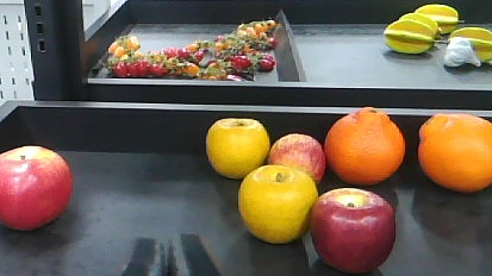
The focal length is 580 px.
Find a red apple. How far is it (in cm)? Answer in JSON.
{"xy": [300, 151], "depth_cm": 70.8}
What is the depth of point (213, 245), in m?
0.629
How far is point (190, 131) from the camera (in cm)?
83.7
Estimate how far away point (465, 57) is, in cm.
116.3
